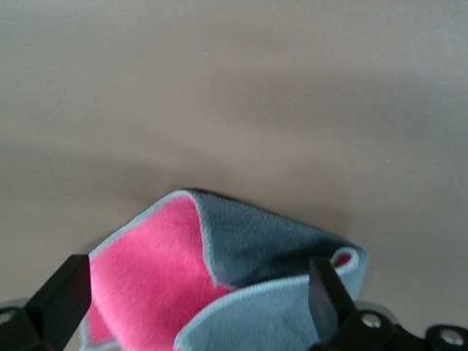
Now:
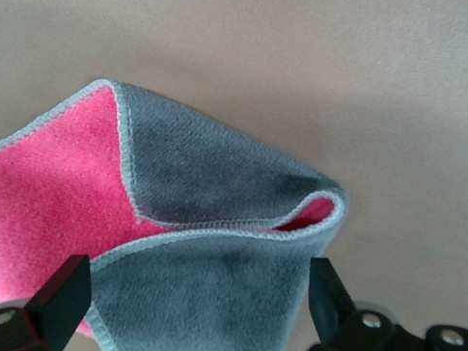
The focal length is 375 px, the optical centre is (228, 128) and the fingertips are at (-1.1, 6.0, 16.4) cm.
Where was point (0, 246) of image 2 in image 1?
[124, 315]
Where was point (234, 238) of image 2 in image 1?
[284, 291]
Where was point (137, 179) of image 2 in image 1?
[215, 260]
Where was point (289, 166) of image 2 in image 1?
[324, 240]
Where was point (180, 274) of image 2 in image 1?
[248, 324]
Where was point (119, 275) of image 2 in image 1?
[206, 329]
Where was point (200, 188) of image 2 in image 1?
[259, 260]
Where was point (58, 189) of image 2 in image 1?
[155, 267]
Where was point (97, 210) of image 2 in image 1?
[184, 279]
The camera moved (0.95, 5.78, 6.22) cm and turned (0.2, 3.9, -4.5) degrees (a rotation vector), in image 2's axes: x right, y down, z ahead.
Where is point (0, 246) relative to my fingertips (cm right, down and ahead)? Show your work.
Same point in image 1: (124, 315)
Lens distortion: small
Without the rotation = (124, 315) rotated by (-0.2, -3.9, 4.5) degrees = (81, 311)
Shift in x = 81 − 0 = 81 px
Pixels from centre = 81 − 228 = -147 px
Depth = (focal length × move right − pixels from centre × move ahead) ÷ shift = (375 × 0.95 − (-147) × 6.22) ÷ 81 = (356.25 − (-914.34)) ÷ 81 = 1270.59 ÷ 81 = 15.7 cm
Right of the camera ≈ -9.7 cm
Down from the camera ≈ 5.0 cm
From the fingertips = (right, down, depth) − fingertips = (-9.7, 5.0, 15.7) − (-1.1, 6.0, 16.4) = (-8.6, -1.0, -0.7) cm
Between the fingers? no
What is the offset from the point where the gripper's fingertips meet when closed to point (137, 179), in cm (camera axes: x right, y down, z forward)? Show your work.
Same point in image 1: (215, 260)
Lens distortion: small
Without the rotation = (215, 260) rotated by (-0.2, -3.9, 4.5) degrees = (179, 260)
Shift in y = 260 − 179 = 81 px
Pixels from centre = 260 − 128 = 132 px
Depth = (focal length × move down − pixels from centre × move ahead) ÷ shift = (375 × 5.78 − 132 × 6.22) ÷ 81 = (2167.5 − 821.04) ÷ 81 = 1346.46 ÷ 81 = 16.6 cm
Right of the camera = (x − centre x) × depth ÷ focal length = (137 − 228) × 16.6 ÷ 375 = -4.0 cm
Down from the camera = (y − centre y) × depth ÷ focal length = (179 − 128) × 16.6 ÷ 375 = 2.3 cm
From the fingertips = (right, down, depth) − fingertips = (-4.0, 2.3, 16.6) − (-1.1, 6.0, 16.4) = (-2.9, -3.7, 0.2) cm
Between the fingers? no
